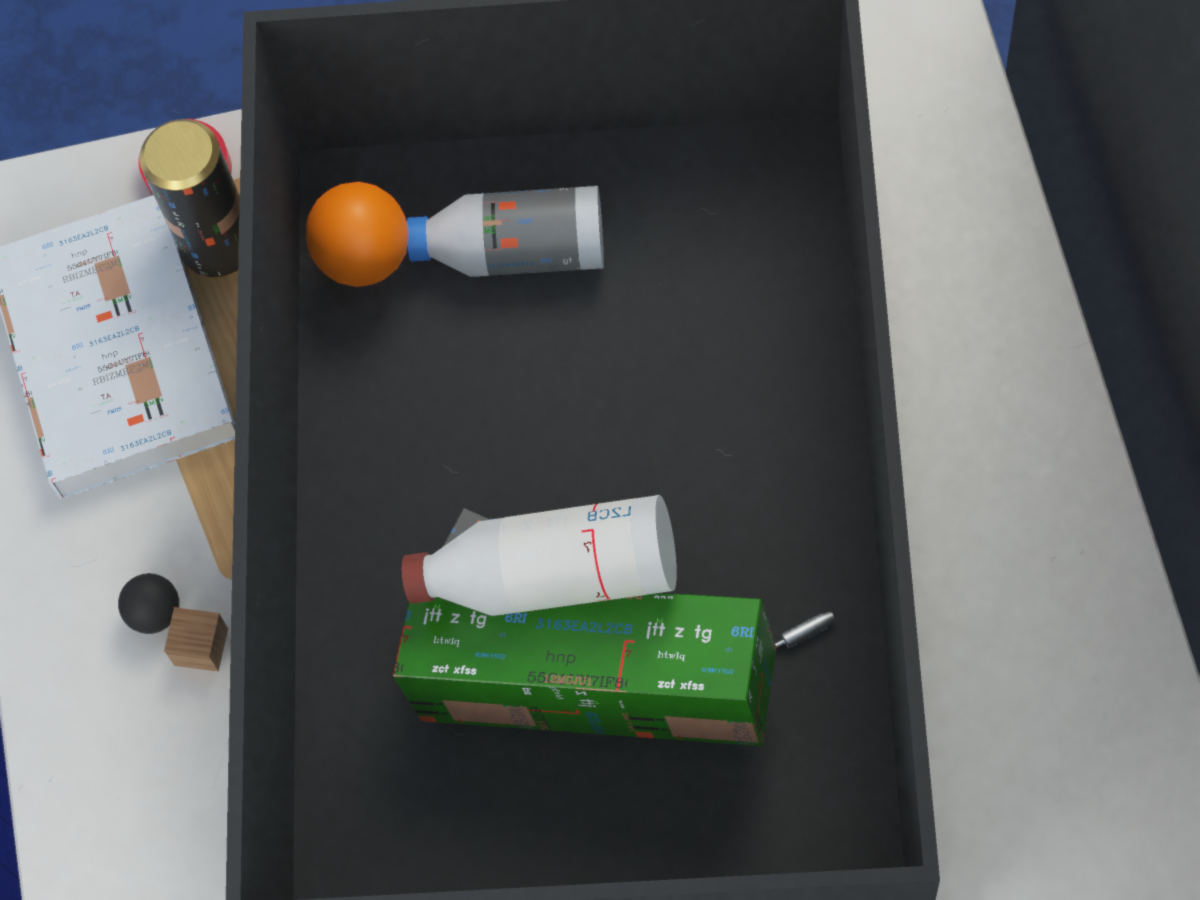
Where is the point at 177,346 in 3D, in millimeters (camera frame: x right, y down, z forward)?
(-287, -70, 1746)

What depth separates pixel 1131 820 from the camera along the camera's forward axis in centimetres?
160.3

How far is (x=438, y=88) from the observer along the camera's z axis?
1.762m

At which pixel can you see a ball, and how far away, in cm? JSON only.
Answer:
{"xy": [148, 603], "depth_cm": 166.3}

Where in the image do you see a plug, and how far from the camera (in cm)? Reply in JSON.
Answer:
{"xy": [806, 630], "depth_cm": 165.2}

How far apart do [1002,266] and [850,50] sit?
21.2 centimetres

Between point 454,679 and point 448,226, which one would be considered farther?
point 448,226

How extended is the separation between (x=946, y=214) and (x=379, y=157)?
0.401 meters

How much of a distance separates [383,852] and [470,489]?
0.826 feet

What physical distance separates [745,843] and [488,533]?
0.261 metres

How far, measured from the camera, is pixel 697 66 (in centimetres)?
174.8

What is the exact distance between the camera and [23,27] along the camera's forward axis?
2986 millimetres

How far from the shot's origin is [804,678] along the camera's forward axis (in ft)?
5.414

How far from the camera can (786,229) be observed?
178.0 cm

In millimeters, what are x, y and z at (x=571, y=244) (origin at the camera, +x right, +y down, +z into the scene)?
(-19, -139, 1734)

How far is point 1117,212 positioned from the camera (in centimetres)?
178.6

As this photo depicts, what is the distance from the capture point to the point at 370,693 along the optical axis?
1666mm

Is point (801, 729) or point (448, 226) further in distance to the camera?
point (448, 226)
